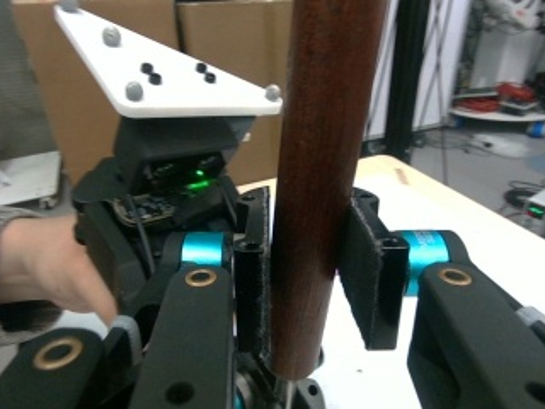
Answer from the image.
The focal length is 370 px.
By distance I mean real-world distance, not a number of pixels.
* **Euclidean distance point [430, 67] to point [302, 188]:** 249.9 cm
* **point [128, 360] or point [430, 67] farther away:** Point [430, 67]
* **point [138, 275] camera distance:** 13.3 cm
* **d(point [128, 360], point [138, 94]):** 8.4 cm
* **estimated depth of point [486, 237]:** 46.0 cm
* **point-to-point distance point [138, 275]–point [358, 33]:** 10.7 cm
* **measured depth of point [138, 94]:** 11.6 cm
